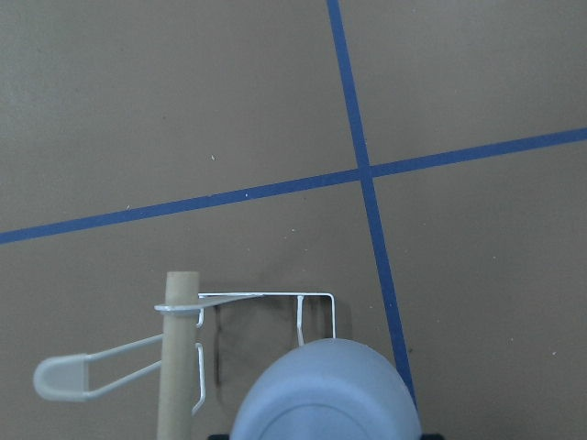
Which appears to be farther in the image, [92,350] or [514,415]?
[92,350]

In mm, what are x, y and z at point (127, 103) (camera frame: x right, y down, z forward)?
(-149, -107, 383)

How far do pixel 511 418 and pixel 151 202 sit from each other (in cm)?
33.2

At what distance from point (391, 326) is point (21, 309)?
31.4 cm

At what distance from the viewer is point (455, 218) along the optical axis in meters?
0.34

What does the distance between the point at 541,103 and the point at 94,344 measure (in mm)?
418

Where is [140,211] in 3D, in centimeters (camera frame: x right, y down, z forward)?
(-13.2, -0.9, 36.8)

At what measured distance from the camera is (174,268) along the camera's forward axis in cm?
35.8

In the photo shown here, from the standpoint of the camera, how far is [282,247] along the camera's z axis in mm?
351

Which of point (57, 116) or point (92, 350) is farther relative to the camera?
point (57, 116)

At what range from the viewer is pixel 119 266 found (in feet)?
1.19

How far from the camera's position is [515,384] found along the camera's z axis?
0.32 m

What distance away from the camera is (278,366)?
18.4cm

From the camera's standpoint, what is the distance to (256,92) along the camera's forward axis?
0.37 meters

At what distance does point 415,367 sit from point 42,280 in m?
0.32

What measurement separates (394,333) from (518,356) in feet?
0.30

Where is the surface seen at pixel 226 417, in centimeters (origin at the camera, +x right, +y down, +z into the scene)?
(-5.3, 15.4, 33.5)

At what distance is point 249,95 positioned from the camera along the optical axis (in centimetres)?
37.1

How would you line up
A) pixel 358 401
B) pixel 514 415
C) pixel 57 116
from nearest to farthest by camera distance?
pixel 358 401 < pixel 514 415 < pixel 57 116

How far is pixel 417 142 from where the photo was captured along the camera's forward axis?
0.35m

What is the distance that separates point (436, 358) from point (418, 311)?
3.8 cm

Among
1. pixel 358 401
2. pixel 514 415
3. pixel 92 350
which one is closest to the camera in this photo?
pixel 358 401
